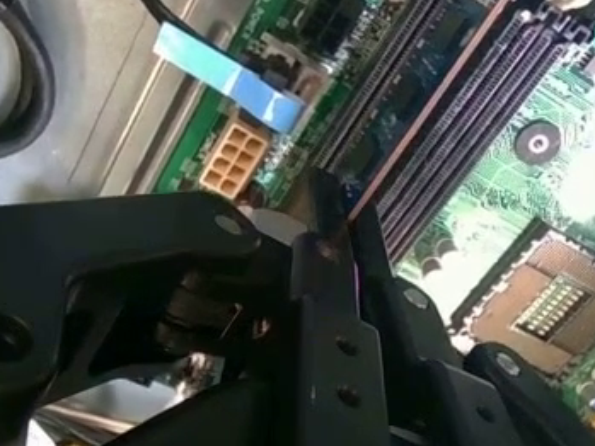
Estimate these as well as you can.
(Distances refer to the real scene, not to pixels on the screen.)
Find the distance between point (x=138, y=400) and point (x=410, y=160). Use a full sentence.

The straight-line distance between point (x=138, y=400) and point (x=410, y=160) is 128mm.

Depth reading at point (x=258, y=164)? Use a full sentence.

The z-distance from the camera to point (x=258, y=164) is 167mm.

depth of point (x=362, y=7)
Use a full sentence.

Looking through the camera, point (x=362, y=7) is about 145mm away.

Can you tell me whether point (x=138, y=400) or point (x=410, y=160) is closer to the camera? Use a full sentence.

Measured from the camera, the closer of point (x=138, y=400) and point (x=410, y=160) is point (x=410, y=160).

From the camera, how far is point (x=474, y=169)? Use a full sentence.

Measured from the camera, point (x=474, y=169) is 178mm away.

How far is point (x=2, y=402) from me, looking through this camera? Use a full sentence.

In this image, the depth of point (x=2, y=402) is roughly 65mm.

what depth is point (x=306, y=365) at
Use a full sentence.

The distance between the lens and point (x=306, y=365) is 85mm.

